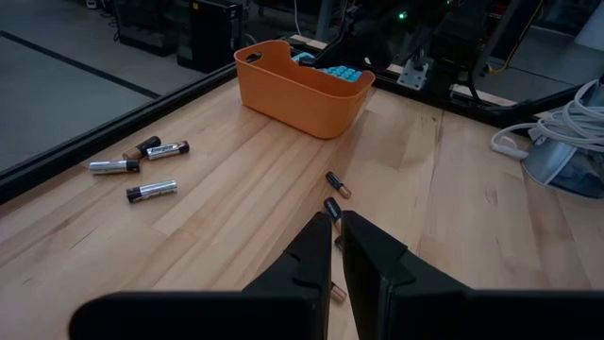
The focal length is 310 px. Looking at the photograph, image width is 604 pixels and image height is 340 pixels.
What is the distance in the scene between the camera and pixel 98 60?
7.727ft

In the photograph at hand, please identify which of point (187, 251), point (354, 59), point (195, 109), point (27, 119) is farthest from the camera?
point (27, 119)

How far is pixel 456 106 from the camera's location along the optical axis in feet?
2.000

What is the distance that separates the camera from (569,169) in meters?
0.457

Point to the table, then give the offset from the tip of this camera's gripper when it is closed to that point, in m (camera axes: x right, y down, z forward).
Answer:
[237, 202], offset (-0.085, 0.015, 0.233)

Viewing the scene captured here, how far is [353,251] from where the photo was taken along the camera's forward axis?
0.280 ft

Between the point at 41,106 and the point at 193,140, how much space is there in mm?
2020

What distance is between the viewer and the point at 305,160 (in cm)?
42.2

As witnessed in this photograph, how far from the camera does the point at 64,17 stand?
114.91 inches

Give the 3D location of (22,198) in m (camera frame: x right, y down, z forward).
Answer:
(-0.280, 0.026, 0.301)

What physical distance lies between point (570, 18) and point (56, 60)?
6796mm

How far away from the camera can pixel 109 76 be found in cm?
219.0

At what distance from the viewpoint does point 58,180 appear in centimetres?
32.6

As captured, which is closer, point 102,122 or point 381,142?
point 381,142

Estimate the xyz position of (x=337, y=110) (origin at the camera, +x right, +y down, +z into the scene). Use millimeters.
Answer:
(47, -87, 428)

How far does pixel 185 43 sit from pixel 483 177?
254.4 centimetres

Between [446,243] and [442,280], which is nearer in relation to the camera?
[442,280]

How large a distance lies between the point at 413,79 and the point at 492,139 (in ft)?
0.656
